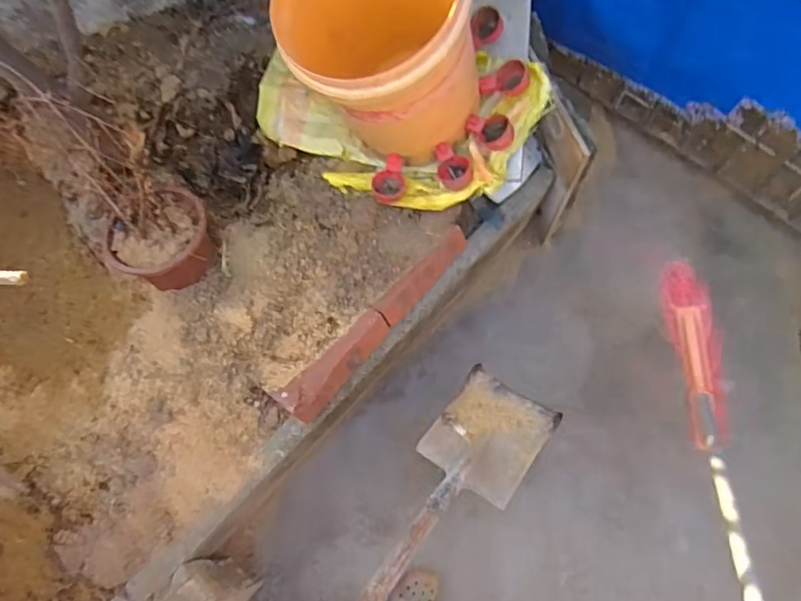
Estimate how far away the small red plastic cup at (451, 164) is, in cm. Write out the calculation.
Opposite edges: (449, 143), (449, 190)
True size ≈ 8.7 cm
Apparent size = 190 - 143 = 47 px
Focal length ≈ 570 px
Depth = focal length · true size / apparent size = 570 · 8.7 / 47 = 105.5 cm
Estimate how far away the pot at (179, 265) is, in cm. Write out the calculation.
Opposite edges: (102, 251), (216, 250)
True size ≈ 21.0 cm
Apparent size = √((216 - 102)² + (251 - 250)²) = 114 px
Depth = focal length · true size / apparent size = 570 · 21.0 / 114 = 105.0 cm
